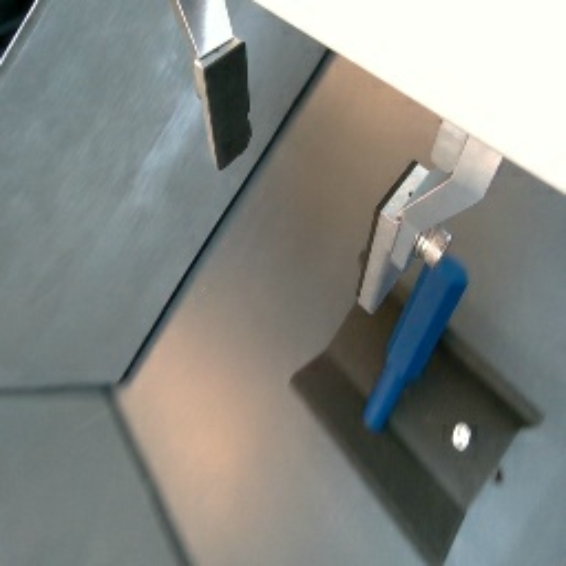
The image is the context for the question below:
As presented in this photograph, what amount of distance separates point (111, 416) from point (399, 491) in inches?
10.71

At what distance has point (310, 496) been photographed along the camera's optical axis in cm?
25.6

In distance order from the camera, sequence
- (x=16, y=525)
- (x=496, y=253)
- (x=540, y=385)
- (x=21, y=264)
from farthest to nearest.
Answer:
(x=21, y=264) > (x=16, y=525) > (x=496, y=253) > (x=540, y=385)

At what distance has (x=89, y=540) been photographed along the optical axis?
273 millimetres

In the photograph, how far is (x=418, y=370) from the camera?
0.201 metres

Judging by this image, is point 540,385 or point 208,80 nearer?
point 208,80

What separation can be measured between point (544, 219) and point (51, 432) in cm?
42.4

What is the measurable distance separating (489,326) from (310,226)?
149 mm

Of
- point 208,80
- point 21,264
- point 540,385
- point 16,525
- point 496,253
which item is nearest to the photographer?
point 208,80

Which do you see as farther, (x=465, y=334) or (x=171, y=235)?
(x=171, y=235)

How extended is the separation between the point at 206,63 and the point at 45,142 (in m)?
0.249

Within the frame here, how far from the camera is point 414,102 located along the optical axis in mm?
294

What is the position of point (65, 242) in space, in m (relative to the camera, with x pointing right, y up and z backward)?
(-0.197, 0.028, -0.319)

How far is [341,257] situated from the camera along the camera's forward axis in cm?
28.9

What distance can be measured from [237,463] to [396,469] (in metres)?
0.129

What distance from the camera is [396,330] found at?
0.205m

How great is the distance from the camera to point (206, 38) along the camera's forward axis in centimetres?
13.5

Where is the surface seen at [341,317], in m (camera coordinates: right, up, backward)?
(0.052, -0.021, -0.277)

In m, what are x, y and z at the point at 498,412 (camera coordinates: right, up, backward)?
(0.140, -0.061, -0.215)

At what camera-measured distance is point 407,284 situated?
262 mm

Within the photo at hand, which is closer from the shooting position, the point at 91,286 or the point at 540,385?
the point at 540,385

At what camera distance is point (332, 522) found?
24.6cm

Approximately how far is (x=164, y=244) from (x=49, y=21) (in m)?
0.170
